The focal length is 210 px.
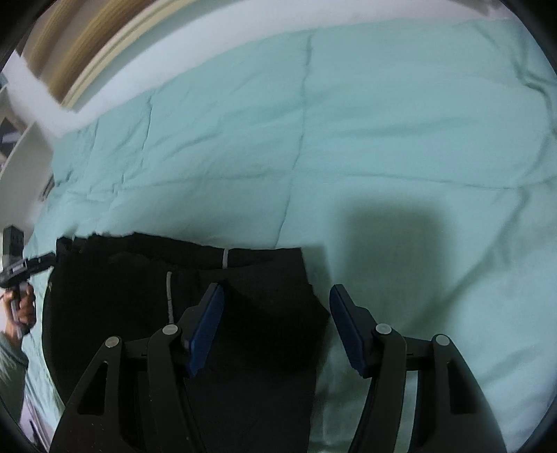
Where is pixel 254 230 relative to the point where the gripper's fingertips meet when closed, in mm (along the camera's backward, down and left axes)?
(-98, -37, 27)

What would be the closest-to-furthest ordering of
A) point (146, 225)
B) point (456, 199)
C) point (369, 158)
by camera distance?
point (456, 199), point (369, 158), point (146, 225)

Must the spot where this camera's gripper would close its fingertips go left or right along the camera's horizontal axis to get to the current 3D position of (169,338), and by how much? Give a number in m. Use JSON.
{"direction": "left", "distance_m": 0.043}

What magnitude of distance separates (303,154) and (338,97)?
10.3 centimetres

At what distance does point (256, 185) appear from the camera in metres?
0.246

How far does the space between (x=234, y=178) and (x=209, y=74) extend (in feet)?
0.975

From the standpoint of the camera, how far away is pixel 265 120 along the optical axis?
0.270m

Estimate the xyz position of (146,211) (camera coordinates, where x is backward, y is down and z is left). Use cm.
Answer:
(-29.4, -3.2, 21.4)

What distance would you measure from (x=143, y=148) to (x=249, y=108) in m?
0.259

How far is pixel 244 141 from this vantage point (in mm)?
273

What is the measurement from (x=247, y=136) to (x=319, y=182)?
129 millimetres

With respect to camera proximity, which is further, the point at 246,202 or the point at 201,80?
the point at 201,80

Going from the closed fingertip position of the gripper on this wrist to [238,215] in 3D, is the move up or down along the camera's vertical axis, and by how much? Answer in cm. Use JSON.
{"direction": "up", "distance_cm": 5.5}

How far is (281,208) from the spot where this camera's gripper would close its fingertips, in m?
0.114

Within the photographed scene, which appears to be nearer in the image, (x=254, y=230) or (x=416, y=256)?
(x=416, y=256)

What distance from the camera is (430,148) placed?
17.5cm

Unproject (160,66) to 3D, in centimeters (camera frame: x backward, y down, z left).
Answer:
(-40.4, -48.1, 34.3)

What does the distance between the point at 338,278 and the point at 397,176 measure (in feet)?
0.387

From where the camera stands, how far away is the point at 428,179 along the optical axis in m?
0.170

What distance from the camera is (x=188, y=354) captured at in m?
0.063

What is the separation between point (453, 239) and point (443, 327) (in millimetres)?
78

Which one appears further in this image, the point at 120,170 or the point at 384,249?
the point at 120,170

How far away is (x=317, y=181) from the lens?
0.221 metres

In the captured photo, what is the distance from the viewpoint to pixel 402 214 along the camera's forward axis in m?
0.174

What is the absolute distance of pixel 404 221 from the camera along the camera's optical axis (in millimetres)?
171

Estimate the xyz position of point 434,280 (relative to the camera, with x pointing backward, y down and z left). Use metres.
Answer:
(-0.143, 0.042, -0.134)

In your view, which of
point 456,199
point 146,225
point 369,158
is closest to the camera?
point 456,199
